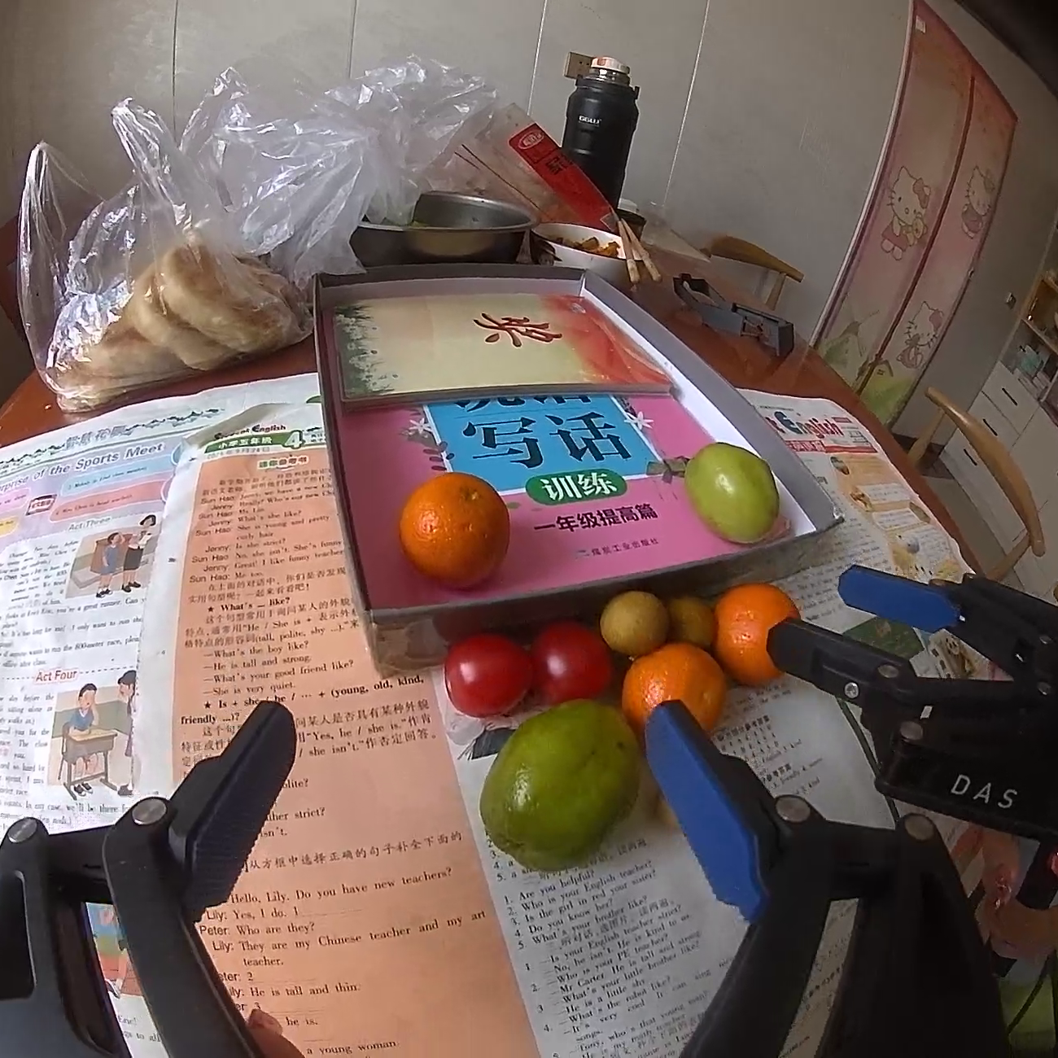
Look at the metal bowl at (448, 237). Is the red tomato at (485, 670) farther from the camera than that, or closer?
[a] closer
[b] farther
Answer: [a]
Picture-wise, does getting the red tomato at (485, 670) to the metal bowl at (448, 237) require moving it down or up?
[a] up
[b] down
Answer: [a]
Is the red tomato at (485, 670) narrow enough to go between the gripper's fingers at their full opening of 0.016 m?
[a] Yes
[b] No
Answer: [b]
